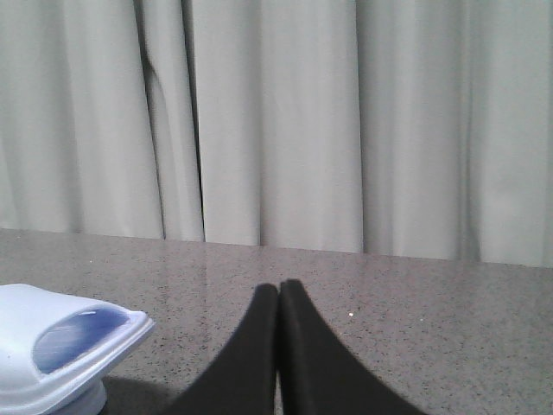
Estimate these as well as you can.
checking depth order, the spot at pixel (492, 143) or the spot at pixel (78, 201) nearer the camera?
spot at pixel (492, 143)

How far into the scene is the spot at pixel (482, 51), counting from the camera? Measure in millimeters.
582

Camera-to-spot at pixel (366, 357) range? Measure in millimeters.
383

